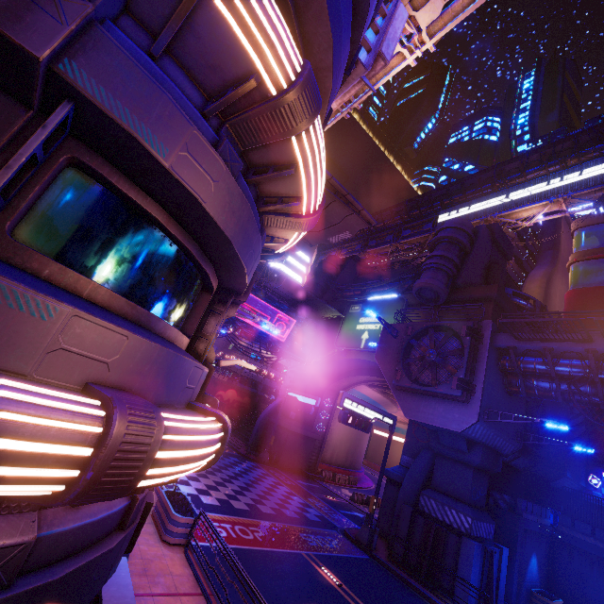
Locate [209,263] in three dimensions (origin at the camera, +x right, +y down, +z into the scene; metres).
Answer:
(-1.51, -0.63, 4.94)

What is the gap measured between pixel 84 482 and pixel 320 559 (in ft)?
50.7

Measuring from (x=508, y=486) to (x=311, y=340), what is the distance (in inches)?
862

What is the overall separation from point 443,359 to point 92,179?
17.6m

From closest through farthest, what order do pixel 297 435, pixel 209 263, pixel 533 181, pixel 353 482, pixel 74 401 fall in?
1. pixel 74 401
2. pixel 209 263
3. pixel 297 435
4. pixel 353 482
5. pixel 533 181

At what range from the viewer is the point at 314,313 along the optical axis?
109ft

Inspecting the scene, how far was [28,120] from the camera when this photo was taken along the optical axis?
109 inches

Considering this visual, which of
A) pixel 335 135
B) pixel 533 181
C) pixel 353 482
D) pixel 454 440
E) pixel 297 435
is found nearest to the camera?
pixel 454 440

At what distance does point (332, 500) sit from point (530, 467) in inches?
606

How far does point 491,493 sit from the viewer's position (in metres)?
19.4

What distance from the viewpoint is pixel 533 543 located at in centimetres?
1858

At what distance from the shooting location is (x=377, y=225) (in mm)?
62750

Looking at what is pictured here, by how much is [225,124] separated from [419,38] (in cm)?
1716

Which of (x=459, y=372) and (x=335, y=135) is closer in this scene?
(x=459, y=372)

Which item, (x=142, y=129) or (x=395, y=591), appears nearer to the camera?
(x=142, y=129)

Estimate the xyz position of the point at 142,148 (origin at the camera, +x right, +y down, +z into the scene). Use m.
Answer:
(-1.62, -1.55, 3.06)

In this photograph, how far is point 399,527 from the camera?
16953 mm

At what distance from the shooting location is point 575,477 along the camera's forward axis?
23.2 m

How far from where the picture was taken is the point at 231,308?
6.89 meters

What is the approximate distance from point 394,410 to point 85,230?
4799 centimetres

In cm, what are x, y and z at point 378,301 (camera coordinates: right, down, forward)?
(773, -5, 3036)

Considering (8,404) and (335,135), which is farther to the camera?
(335,135)

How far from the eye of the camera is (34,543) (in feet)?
9.38
